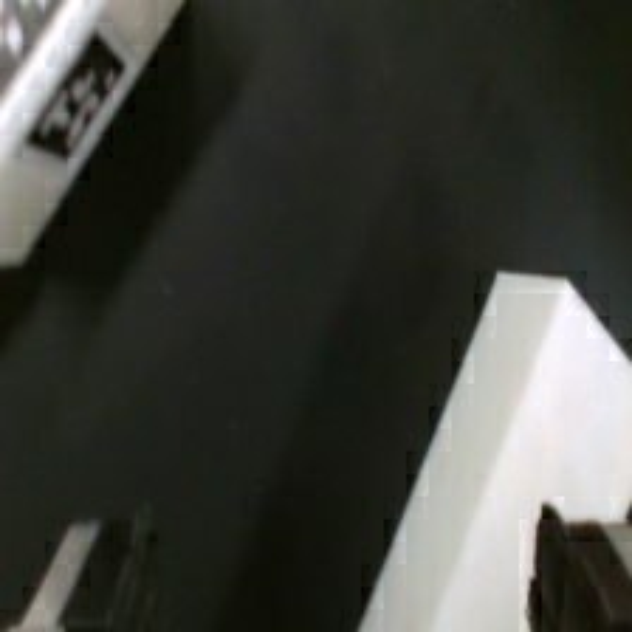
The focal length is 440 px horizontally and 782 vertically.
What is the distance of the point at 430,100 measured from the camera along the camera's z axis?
12.3 centimetres

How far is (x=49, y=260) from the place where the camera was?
11.6 cm

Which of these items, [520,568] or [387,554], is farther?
[387,554]

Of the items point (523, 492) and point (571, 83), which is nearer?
point (523, 492)

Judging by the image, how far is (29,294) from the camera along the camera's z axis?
11.6 cm

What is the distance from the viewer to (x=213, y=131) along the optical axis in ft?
0.388

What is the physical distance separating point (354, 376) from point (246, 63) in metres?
0.056

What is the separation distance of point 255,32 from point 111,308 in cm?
5.6

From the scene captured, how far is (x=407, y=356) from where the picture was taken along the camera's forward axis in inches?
4.95

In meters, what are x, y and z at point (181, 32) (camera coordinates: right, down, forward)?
(-0.036, -0.041, 0.116)

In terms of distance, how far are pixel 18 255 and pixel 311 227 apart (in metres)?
0.075

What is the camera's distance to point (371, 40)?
12.0 cm

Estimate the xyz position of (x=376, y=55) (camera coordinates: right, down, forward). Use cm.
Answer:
(1.5, -3.9, 12.1)

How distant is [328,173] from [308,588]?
0.066 metres

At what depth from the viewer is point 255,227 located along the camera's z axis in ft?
0.395

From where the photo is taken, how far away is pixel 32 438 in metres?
0.118

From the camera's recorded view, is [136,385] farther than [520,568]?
Yes

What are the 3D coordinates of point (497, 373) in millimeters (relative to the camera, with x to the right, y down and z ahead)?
(44, 9, 111)

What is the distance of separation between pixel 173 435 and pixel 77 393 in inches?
1.00

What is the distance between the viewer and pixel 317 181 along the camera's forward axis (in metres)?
0.121
